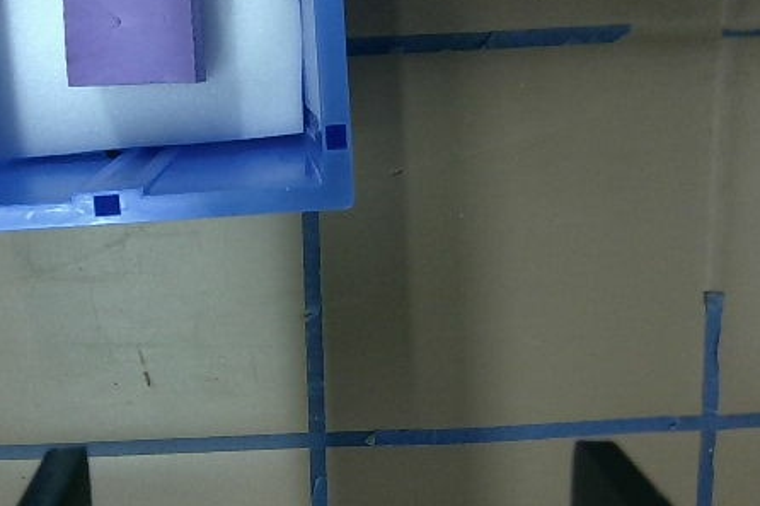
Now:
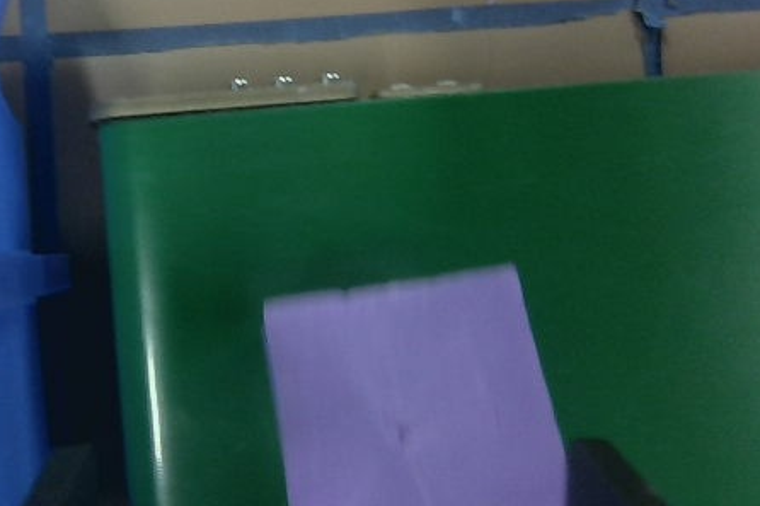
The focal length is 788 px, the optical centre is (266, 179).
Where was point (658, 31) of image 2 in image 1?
out of view
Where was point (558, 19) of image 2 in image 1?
out of view
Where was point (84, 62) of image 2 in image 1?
out of view
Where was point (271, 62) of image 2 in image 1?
out of view
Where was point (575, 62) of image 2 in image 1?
out of view
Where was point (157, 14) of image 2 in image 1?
out of view
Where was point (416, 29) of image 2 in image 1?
out of view
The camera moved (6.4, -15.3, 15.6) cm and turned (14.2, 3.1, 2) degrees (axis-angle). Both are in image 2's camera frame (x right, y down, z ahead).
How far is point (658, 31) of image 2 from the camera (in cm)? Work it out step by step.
Same point in image 1: out of view, so can't triangulate
Depth ≈ 30.4 cm
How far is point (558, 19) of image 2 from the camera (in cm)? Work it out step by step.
Same point in image 1: out of view, so can't triangulate
Depth ≈ 30.3 cm
